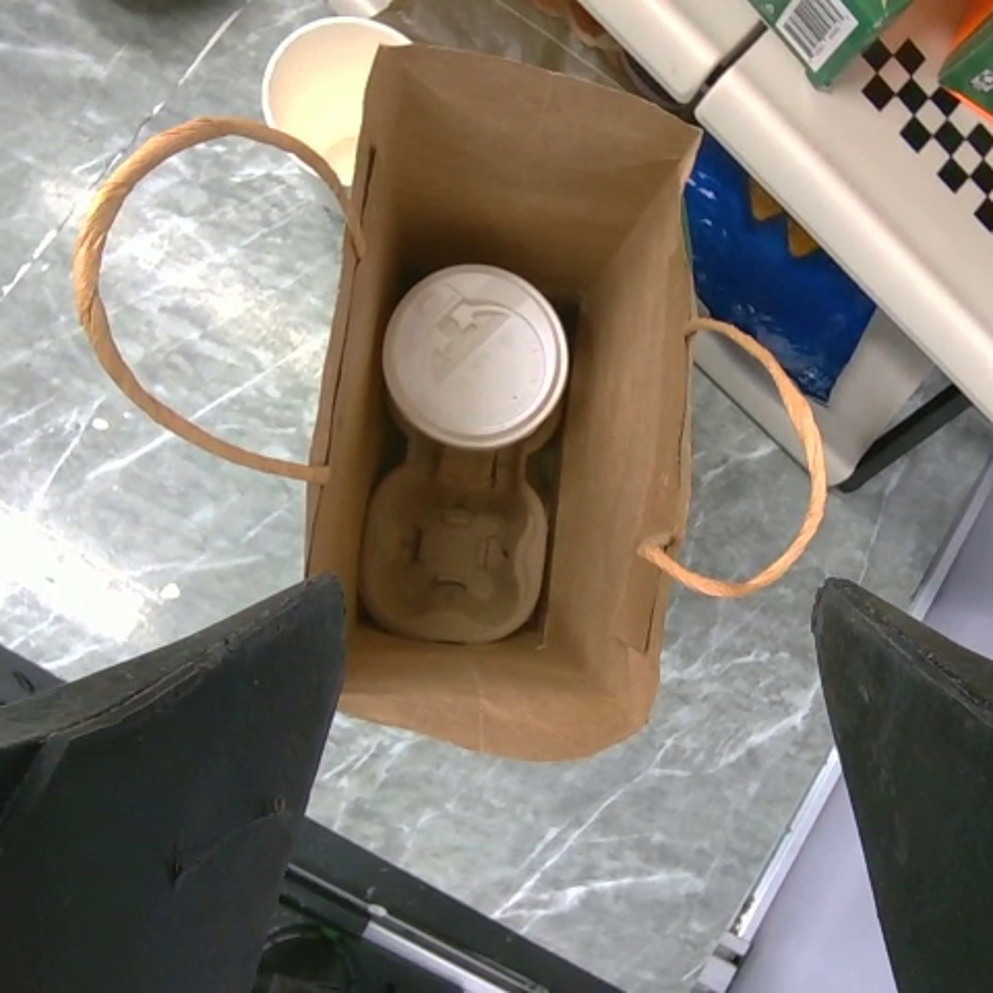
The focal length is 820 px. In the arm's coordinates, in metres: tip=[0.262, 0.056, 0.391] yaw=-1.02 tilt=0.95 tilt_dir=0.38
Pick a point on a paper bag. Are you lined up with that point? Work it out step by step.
Paper bag: at (536, 174)
Going straight down, the gripper lands at: (470, 555)
Error right in the image ≈ 0.015 m
Error up in the image ≈ 0.161 m
Image right, in the arm's axes = (cos(yaw), sin(yaw)) = (cos(-1.02), sin(-1.02)) = (0.523, -0.852)
Image up, in the arm's axes = (-sin(yaw), cos(yaw)) = (0.852, 0.523)
Move = error right × image right + error up × image up = 0.015 × (0.523, -0.852) + 0.161 × (0.852, 0.523) = (0.145, 0.071) m
Goal = tip + move = (0.262, 0.056) + (0.145, 0.071) = (0.407, 0.127) m
Length of the move = √(0.145² + 0.071²) = 0.161 m
Lined up (within 0.02 m)? 0.161 ≥ 0.02, so no
